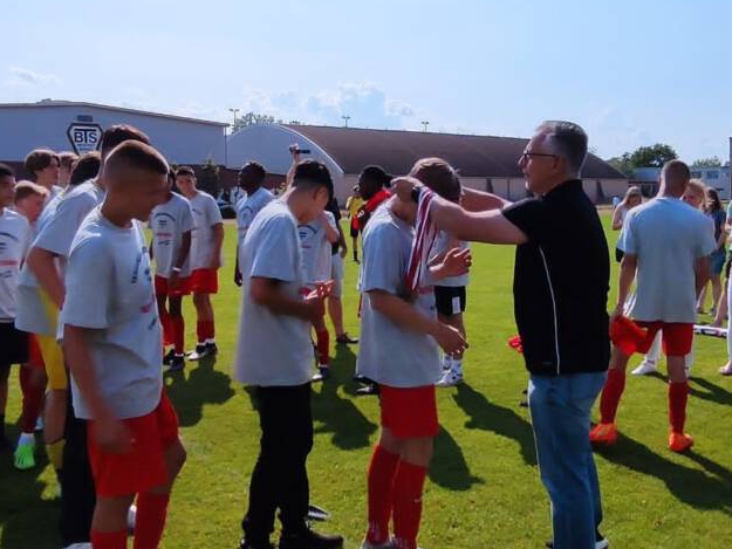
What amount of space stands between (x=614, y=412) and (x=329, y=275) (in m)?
3.57

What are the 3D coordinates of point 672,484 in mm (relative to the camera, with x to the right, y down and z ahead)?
(2185, 1493, 5234)

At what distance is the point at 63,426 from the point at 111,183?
1891 mm

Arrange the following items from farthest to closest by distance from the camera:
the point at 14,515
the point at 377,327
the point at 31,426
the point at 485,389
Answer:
the point at 485,389 → the point at 31,426 → the point at 14,515 → the point at 377,327

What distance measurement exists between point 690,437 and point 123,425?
184 inches

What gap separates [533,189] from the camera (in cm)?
347

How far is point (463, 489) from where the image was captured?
5205 millimetres

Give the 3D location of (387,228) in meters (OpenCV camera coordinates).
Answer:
(0.11, -0.22, 3.74)

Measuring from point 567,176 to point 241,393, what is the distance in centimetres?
515

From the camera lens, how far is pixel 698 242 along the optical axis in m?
5.88

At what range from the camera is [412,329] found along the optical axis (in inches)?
145

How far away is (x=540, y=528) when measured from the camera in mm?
4579

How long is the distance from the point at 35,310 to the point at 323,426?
278 centimetres

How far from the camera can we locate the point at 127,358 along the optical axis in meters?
3.37

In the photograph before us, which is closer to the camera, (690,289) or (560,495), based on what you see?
(560,495)

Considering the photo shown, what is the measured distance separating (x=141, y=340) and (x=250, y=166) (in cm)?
541

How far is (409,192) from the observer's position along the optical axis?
12.2 feet

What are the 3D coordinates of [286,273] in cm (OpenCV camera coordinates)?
(-38, 0, 372)

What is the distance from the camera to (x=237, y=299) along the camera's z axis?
14.9 meters

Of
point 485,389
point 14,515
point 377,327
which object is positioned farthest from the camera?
point 485,389

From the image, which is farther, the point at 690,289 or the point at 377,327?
the point at 690,289

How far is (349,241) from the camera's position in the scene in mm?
26485

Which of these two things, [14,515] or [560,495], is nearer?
[560,495]
